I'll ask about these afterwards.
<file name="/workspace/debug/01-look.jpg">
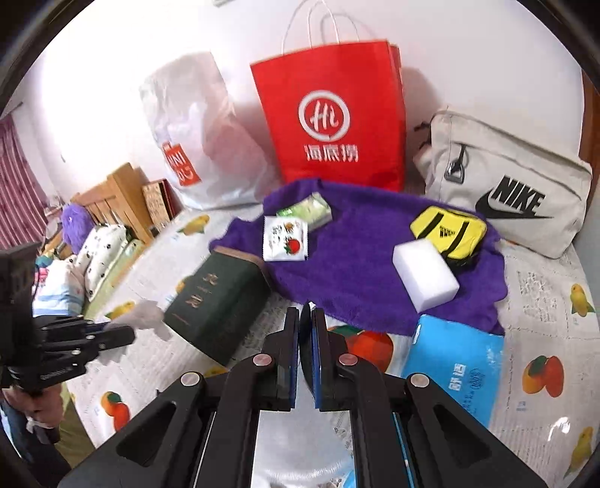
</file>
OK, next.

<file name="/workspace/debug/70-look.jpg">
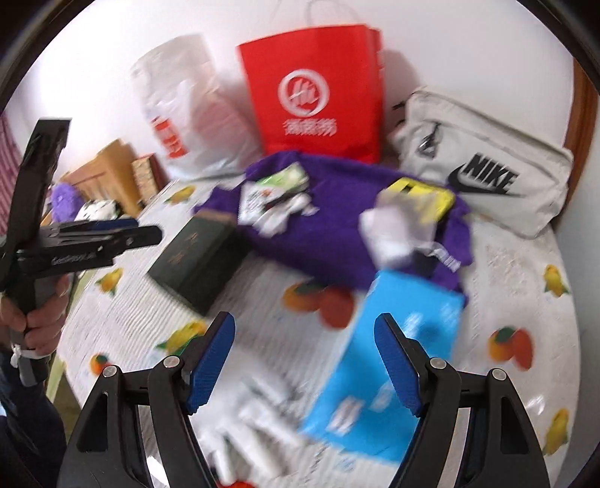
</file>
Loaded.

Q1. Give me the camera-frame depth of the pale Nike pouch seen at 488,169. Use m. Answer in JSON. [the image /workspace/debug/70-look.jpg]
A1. {"result_m": 0.247}

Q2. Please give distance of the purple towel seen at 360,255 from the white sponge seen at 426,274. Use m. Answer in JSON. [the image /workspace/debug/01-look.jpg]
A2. {"result_m": 0.098}

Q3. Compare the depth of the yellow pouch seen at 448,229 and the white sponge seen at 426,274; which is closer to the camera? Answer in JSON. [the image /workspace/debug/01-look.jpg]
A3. {"result": "white sponge"}

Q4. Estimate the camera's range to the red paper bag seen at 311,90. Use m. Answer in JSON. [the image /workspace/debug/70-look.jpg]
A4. {"result_m": 0.303}

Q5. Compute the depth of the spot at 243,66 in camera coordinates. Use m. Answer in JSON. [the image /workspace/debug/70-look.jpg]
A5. {"result_m": 0.301}

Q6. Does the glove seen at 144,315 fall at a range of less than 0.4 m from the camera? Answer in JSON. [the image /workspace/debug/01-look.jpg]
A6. {"result": true}

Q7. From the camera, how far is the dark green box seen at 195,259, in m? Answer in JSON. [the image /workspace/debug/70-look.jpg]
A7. {"result_m": 0.237}

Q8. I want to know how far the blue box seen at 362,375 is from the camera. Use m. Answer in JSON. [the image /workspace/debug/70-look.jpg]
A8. {"result_m": 0.147}

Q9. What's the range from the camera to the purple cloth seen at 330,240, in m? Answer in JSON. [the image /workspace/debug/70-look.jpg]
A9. {"result_m": 0.302}

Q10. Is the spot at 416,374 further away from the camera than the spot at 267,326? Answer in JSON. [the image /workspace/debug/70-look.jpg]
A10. {"result": false}

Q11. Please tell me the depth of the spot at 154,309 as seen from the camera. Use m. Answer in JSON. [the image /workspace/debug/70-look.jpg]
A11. {"result_m": 0.274}

